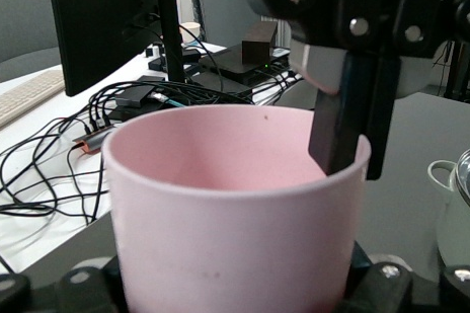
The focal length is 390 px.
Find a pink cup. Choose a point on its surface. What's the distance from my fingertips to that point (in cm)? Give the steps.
Where the fingertips would meet: pixel (248, 246), depth ≈ 16.4 cm
Pink cup: pixel (234, 230), depth ≈ 7.7 cm
Forward = object depth - fingertip depth = 7.7 - 16.4 = -8.7 cm
Right of the fingertips ≈ 0.3 cm
Down from the fingertips ≈ -3.6 cm
Total distance = sqrt(forward^2 + right^2 + down^2) = sqrt((-8.7)^2 + 0.3^2 + (-3.6)^2) = 9.4 cm
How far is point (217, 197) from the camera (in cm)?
7.5
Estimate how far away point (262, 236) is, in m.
0.078
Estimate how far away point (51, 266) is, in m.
0.544
